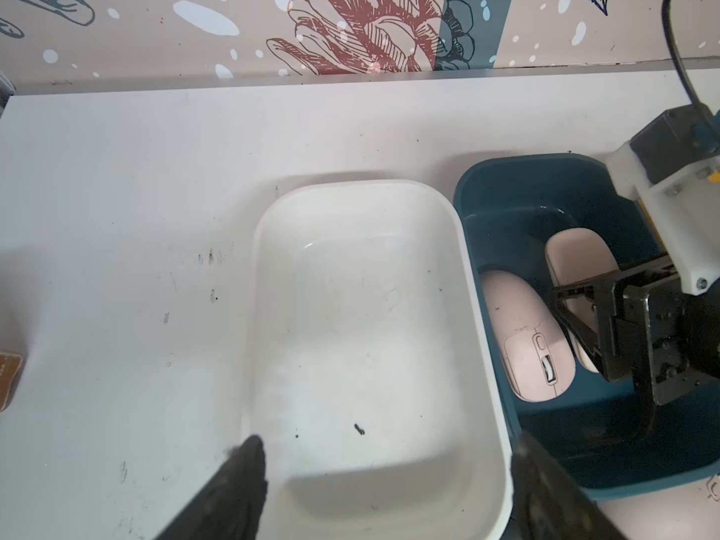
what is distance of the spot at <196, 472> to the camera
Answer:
0.263m.
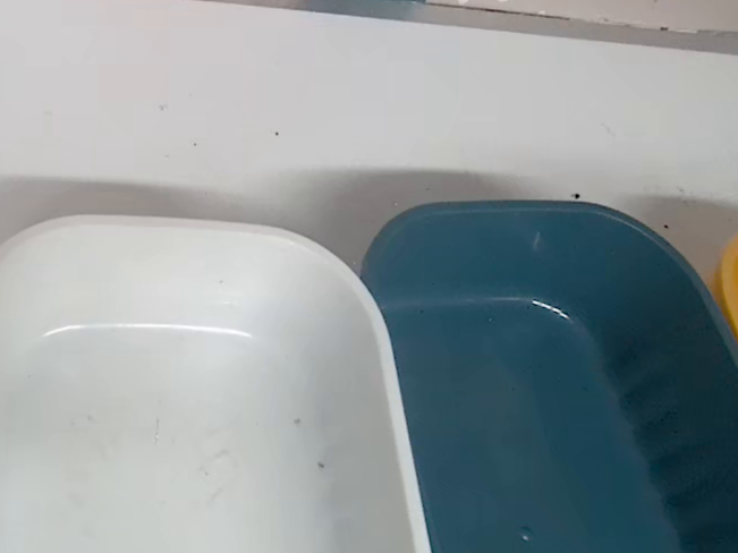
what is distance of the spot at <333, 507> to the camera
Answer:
0.323m.
